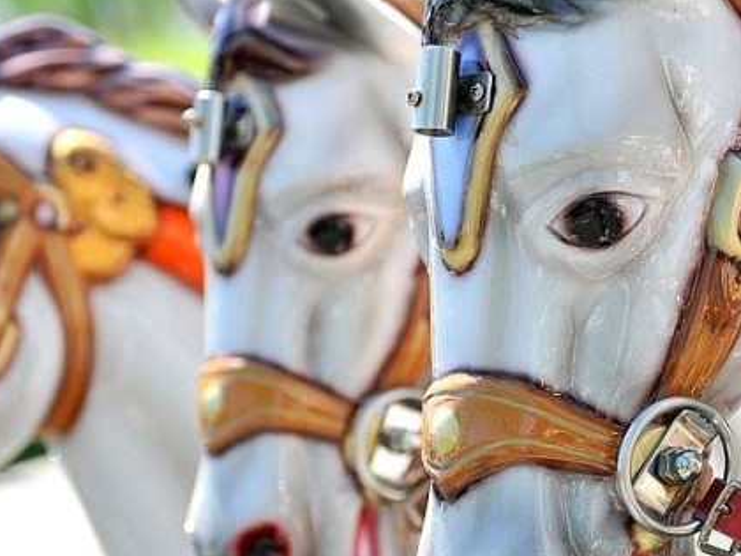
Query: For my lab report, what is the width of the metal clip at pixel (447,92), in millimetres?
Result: roughly 30 mm
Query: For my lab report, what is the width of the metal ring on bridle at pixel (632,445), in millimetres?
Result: roughly 53 mm
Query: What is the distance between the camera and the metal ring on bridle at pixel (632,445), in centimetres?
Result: The metal ring on bridle at pixel (632,445) sits about 123.6 cm away.
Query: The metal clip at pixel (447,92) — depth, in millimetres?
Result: Its depth is about 1247 mm.
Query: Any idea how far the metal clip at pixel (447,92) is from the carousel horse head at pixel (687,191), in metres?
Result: Best guess: 0.102 m.
